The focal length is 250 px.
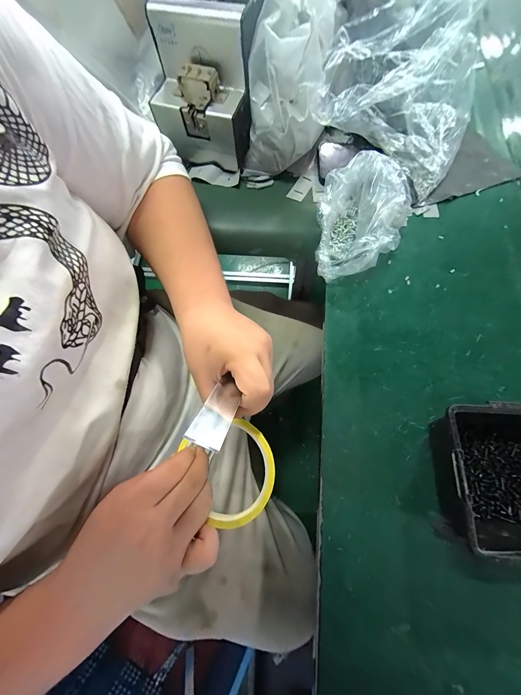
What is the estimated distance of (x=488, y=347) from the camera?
0.313 meters

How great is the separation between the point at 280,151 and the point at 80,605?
53.5 centimetres

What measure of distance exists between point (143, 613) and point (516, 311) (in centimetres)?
63.3

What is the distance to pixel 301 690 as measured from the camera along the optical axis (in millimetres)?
725

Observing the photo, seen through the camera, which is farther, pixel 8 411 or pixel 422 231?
pixel 422 231

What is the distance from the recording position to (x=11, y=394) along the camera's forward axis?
0.159 meters

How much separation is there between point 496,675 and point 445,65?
0.686 meters

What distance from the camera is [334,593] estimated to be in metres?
0.247

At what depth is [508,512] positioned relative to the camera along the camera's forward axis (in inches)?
9.69

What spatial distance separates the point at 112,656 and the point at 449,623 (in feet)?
3.567

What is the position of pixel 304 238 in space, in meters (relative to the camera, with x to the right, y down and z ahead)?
(0.063, -0.157, 0.366)

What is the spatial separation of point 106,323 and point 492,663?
45.9cm

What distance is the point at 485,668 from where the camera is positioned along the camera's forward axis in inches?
8.83

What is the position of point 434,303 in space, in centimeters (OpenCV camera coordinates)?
(22.6, -5.7, 33.0)

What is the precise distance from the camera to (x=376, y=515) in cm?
26.2

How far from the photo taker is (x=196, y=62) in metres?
0.332

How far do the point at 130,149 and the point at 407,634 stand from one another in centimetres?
53.5

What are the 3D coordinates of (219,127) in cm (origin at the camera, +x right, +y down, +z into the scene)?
(-5.6, -30.1, 34.7)

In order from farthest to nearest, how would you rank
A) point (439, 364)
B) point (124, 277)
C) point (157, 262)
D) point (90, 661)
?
point (90, 661) → point (439, 364) → point (157, 262) → point (124, 277)

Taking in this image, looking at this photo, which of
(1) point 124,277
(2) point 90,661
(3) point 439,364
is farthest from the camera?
(2) point 90,661

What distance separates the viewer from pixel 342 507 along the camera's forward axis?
26.4 centimetres

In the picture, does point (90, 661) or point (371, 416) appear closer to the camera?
point (371, 416)

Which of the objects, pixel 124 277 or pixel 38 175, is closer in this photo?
pixel 38 175
